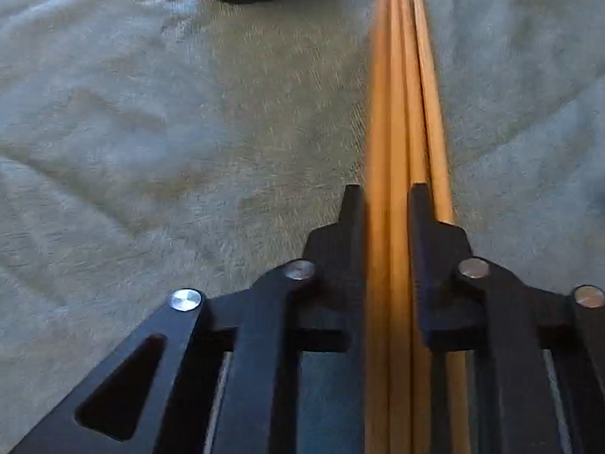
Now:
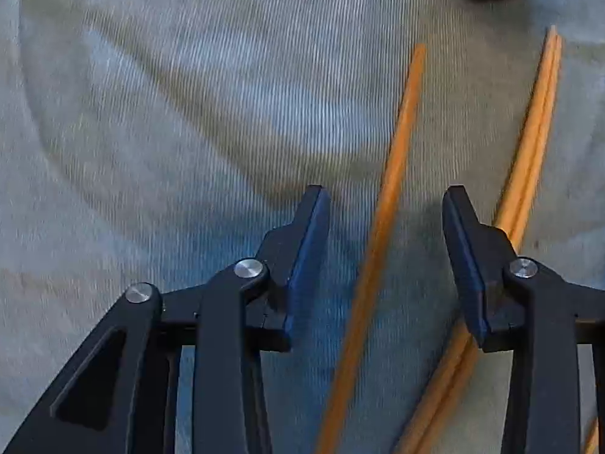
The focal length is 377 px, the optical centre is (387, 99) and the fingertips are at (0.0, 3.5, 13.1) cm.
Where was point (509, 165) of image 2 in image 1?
[358, 116]
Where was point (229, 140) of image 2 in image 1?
[98, 196]
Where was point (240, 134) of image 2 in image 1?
[104, 188]
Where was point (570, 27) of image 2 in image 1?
out of view
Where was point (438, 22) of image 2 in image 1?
[241, 32]
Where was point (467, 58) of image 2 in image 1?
[276, 46]
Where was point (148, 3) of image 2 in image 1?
[31, 127]
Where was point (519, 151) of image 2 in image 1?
[367, 99]
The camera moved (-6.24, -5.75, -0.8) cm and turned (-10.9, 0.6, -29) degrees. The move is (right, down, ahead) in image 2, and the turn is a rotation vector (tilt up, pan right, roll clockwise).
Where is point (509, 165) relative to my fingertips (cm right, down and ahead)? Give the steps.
Match in image 1: (358, 116)
Lens distortion: small
With the camera's turn undone = (358, 116) rotated by (10.9, -0.6, 29) degrees = (367, 29)
Shift in x = 367 − 509 = -142 px
Pixels from centre = 367 − 387 = -20 px
Depth = (focal length × move right − pixels from centre × move ahead) ÷ shift = (377 × (-6.24) − (-20) × (-0.8)) ÷ (-142) = (-2352.48 − 16) ÷ (-142) = -2368.48 ÷ (-142) = 16.7 cm
Right of the camera ≈ 5.7 cm
Down from the camera ≈ 3.1 cm
Offset = (right, down, depth) − fingertips = (5.7, 3.1, 16.7) − (0.0, 3.5, 13.1) = (5.7, -0.4, 3.6) cm
Between the fingers? no
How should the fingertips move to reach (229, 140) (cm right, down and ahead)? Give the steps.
Match in image 1: (98, 196)
Lens distortion: too large to triangulate
Depth by eye ≈ 12.0 cm
Right of the camera ≈ -5.4 cm
Down from the camera ≈ 1.4 cm
Offset = (right, down, depth) − fingertips = (-5.4, 1.4, 12.0) − (0.0, 3.5, 13.1) = (-5.4, -2.1, -1.1) cm
Between the fingers? no
